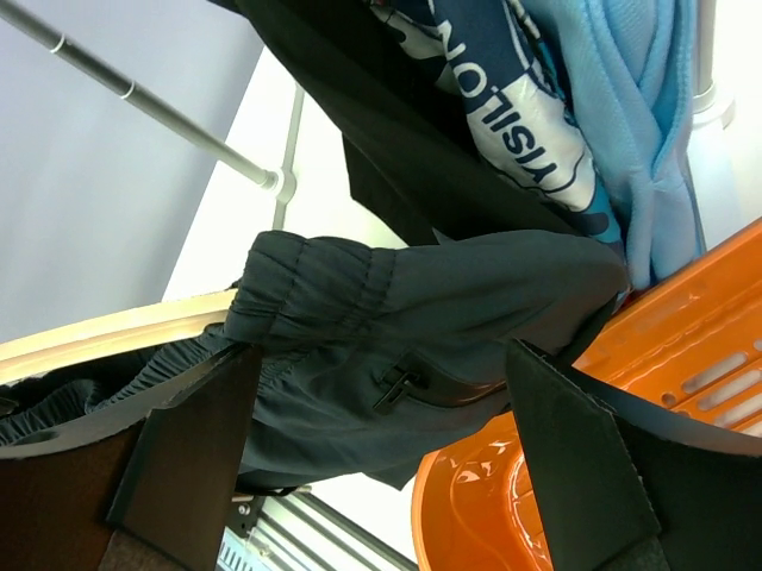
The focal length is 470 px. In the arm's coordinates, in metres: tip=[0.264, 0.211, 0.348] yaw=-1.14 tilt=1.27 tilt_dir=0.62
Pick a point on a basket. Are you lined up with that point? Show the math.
Basket: pixel (684, 350)
Where the gripper would land if lowered straight down: (380, 351)
Offset right in the picture ≈ 0.094 m
Offset up in the picture ≈ 0.048 m
Picture right, in the arm's axes = (cos(yaw), sin(yaw)) = (cos(-1.14), sin(-1.14)) = (0.418, -0.909)
Picture up, in the arm's axes = (-sin(yaw), cos(yaw)) = (0.909, 0.418)
Move = offset right * picture right + offset up * picture up = 0.094 * (0.418, -0.909) + 0.048 * (0.909, 0.418) = (0.083, -0.065) m
Goal = tip + move = (0.264, 0.211) + (0.083, -0.065) = (0.347, 0.146) m
Distance to move = sqrt(0.083^2 + (-0.065)^2) = 0.105 m
Lined up (within 0.02 m)? 0.105 >= 0.02, so no
